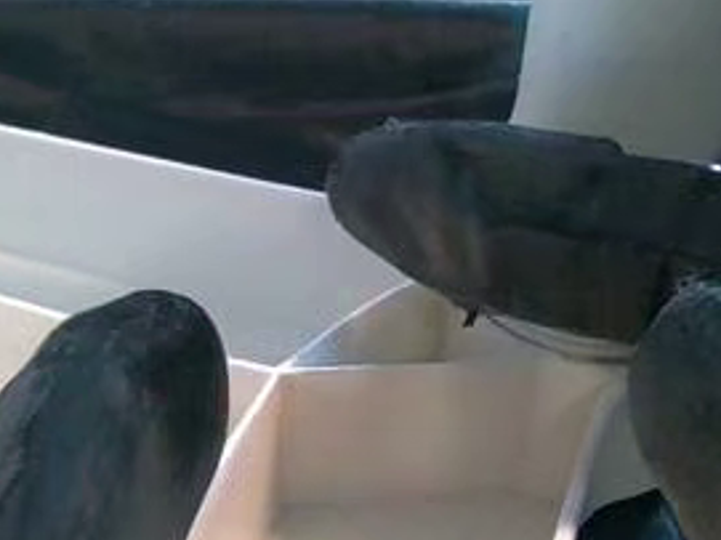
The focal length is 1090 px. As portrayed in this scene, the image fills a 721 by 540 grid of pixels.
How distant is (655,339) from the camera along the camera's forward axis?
3.89 inches

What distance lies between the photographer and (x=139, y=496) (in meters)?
0.074

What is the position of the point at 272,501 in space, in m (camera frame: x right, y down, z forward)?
(-0.014, 0.037, 0.172)

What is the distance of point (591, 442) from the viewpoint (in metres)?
0.156

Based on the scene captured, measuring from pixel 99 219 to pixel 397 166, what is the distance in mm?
93

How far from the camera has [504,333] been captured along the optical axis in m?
0.166

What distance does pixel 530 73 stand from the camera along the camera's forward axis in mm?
161

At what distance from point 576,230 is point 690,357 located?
4.2 centimetres

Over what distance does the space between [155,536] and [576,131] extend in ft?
0.318

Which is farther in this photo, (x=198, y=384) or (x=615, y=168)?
(x=615, y=168)

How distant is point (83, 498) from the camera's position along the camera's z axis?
67 millimetres

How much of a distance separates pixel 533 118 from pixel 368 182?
3.0 cm

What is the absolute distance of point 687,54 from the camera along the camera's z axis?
0.143m

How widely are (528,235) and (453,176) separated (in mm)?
13

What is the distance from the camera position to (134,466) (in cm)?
7.4

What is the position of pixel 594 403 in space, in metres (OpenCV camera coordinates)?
(0.035, 0.020, 0.162)

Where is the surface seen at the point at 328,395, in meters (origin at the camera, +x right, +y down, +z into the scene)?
(-0.005, 0.019, 0.166)

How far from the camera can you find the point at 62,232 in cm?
22.1

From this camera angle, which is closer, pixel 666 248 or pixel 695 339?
pixel 695 339
